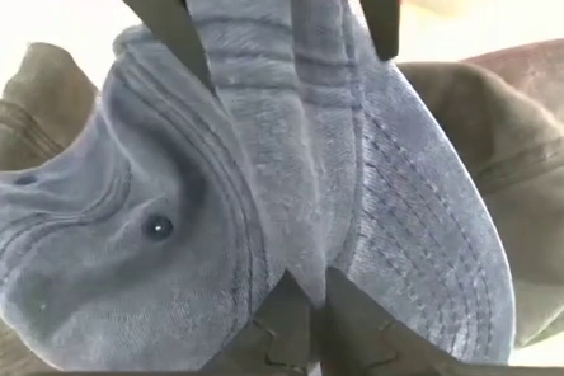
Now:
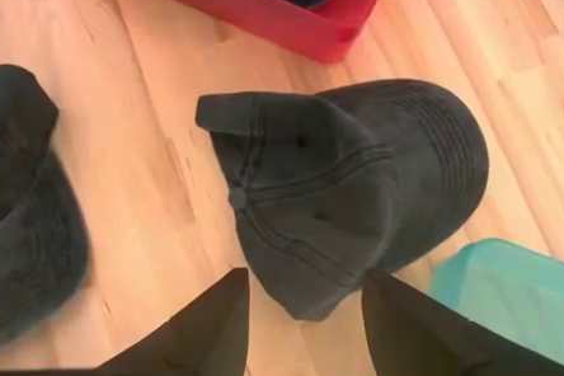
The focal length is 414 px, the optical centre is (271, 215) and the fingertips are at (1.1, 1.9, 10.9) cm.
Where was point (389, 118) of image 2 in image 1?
out of view
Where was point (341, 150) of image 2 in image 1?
[501, 146]
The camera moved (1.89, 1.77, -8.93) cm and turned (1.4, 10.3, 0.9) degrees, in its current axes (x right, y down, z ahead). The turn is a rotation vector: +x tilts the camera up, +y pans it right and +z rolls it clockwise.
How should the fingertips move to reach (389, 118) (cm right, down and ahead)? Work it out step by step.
In image 1: out of view, so can't triangulate
Depth by eye: about 30.1 cm
Right of the camera = (x - centre x) * depth / focal length = (389 - 271) * 30.1 / 414 = 8.6 cm
Down from the camera = (y - centre y) * depth / focal length = (118 - 215) * 30.1 / 414 = -7.1 cm
Offset = (right, down, depth) - fingertips = (8.6, -7.1, 30.1) - (1.1, 1.9, 10.9) = (7.5, -9.0, 19.2) cm
Between the fingers? no
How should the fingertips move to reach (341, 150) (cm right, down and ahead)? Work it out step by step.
In image 1: (501, 146)
Lens distortion: small
With the camera's turn undone = (501, 146) rotated by (-1.4, -10.3, -0.9) degrees = (410, 158)
Disparity in x = 410 - 341 = 69 px
Pixels from centre = 410 - 271 = 139 px
Depth = (focal length * move right - pixels from centre * move ahead) / disparity = (414 * 1.89 - 139 * (-8.93)) / 69 = (782.46 - (-1241.27)) / 69 = 2023.73 / 69 = 29.3 cm
Right of the camera = (x - centre x) * depth / focal length = (341 - 271) * 29.3 / 414 = 5.0 cm
Down from the camera = (y - centre y) * depth / focal length = (150 - 215) * 29.3 / 414 = -4.6 cm
Offset = (right, down, depth) - fingertips = (5.0, -4.6, 29.3) - (1.1, 1.9, 10.9) = (3.9, -6.5, 18.4) cm
Between the fingers? no
